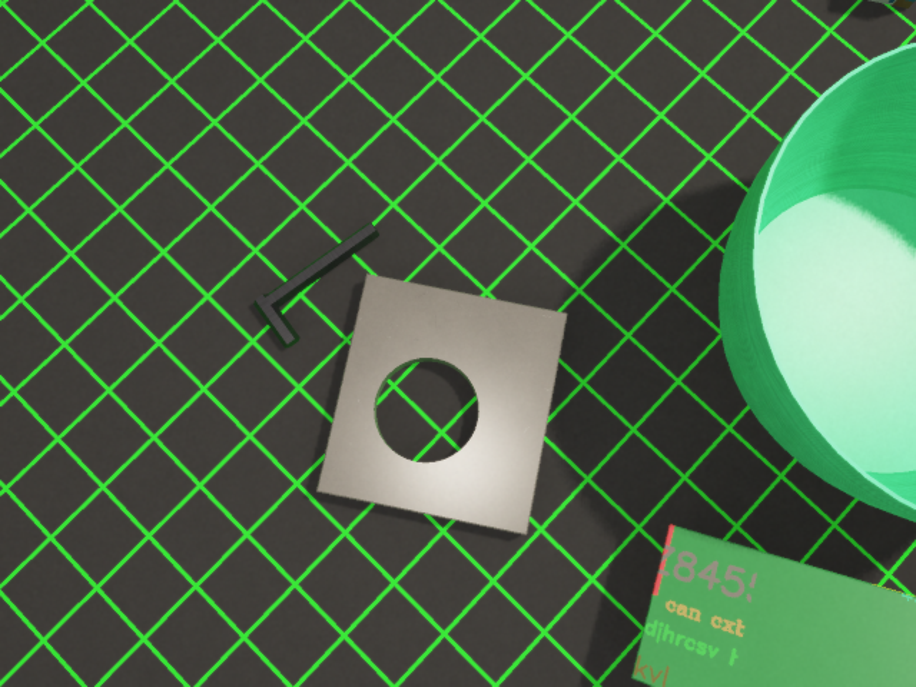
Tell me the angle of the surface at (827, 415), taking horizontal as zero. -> About 0 degrees
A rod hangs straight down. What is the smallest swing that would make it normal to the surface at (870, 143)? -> About 70 degrees
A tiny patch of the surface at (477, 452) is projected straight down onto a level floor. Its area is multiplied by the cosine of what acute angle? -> About 0 degrees
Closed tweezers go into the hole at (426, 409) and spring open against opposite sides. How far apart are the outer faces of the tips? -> About 0.04 meters
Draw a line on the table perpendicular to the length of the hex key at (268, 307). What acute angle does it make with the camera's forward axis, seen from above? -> About 37 degrees
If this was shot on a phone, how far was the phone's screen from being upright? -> About 80 degrees
